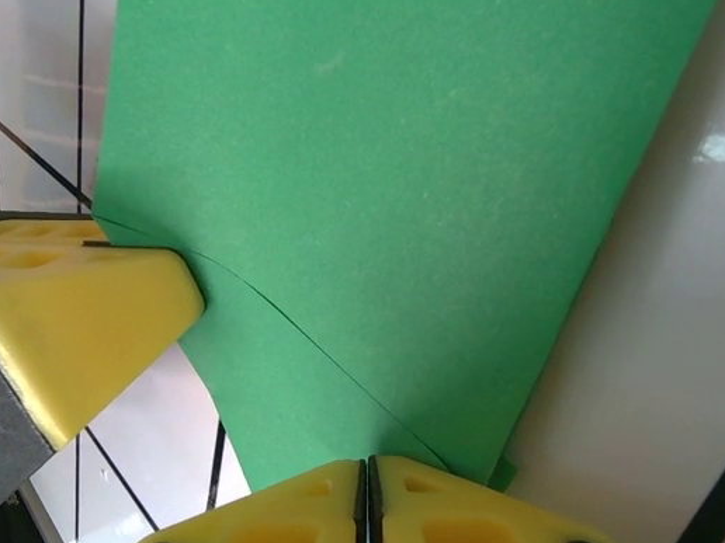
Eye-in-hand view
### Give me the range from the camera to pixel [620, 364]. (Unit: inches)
3.0 inches

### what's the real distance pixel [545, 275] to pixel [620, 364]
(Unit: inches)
0.6 inches

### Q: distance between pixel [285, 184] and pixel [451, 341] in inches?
1.6 inches

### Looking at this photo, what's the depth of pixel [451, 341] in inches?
3.4 inches

